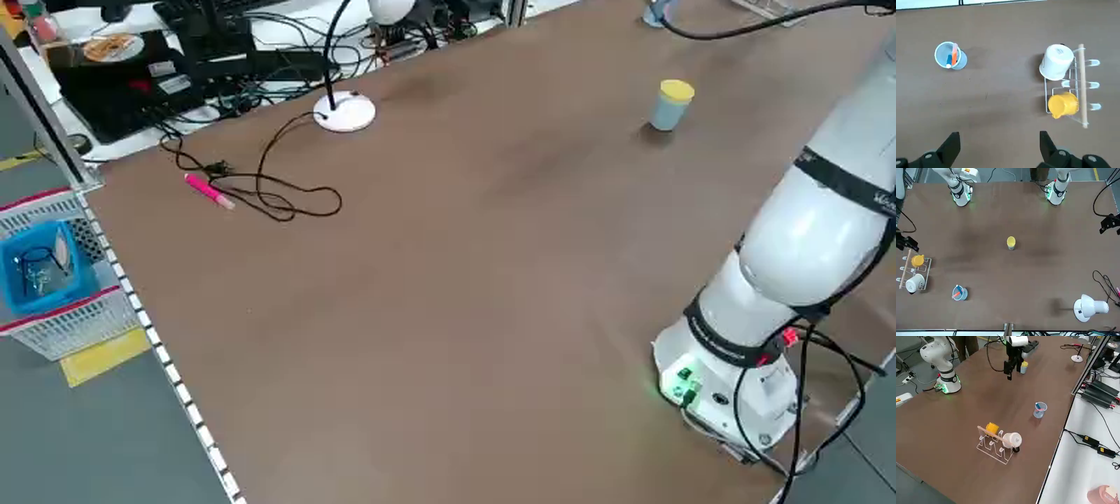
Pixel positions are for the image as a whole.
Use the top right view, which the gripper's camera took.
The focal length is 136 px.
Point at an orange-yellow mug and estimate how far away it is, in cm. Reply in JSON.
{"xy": [1063, 104], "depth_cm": 41.0}
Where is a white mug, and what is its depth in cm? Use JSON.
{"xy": [1056, 66], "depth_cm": 41.8}
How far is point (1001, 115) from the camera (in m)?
0.57
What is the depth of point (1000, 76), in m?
0.56
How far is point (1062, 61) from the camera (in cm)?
40.5
